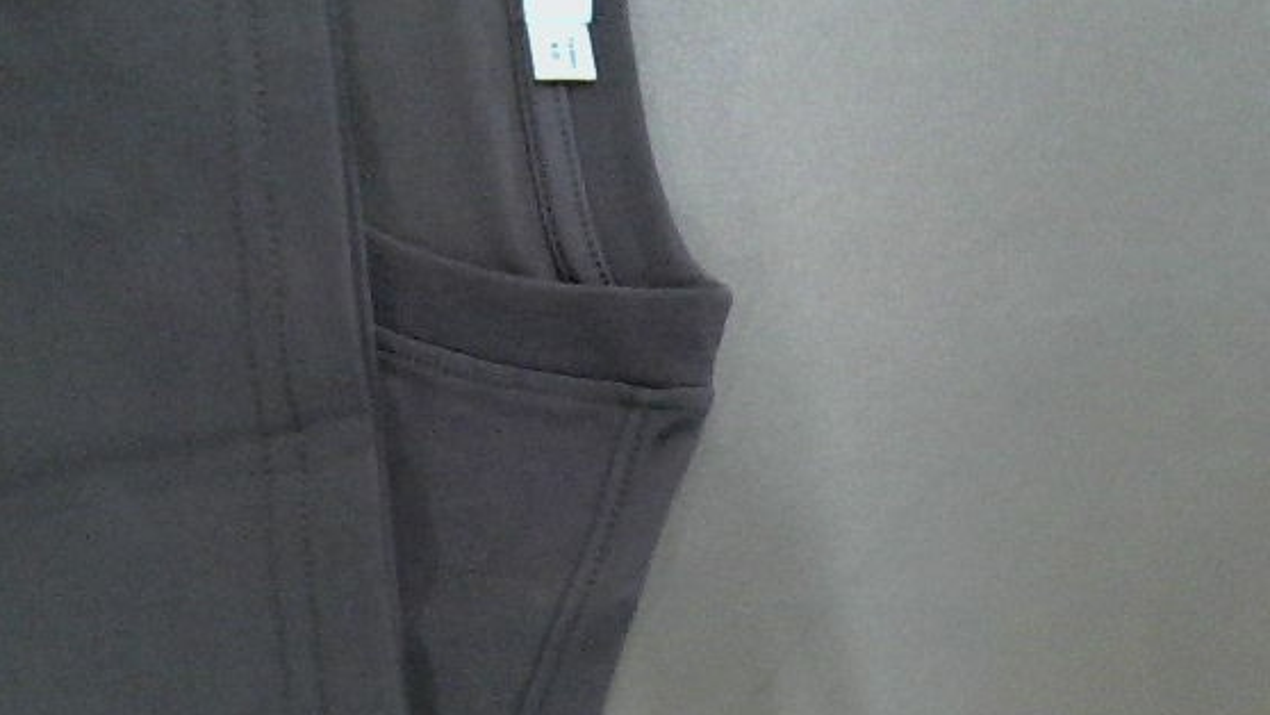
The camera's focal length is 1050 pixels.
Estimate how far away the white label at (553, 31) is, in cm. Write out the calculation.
True span ≈ 1.2 cm
Opposite edges: (529, 33), (588, 29)
Apparent span = √((588 − 529)² + (33 − 29)²) = 59 px
Distance = focal length × true span / apparent span = 1050 × 1.2 / 59 = 21.4 cm
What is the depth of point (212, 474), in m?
0.199
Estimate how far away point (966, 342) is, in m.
0.205
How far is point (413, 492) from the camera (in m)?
0.200
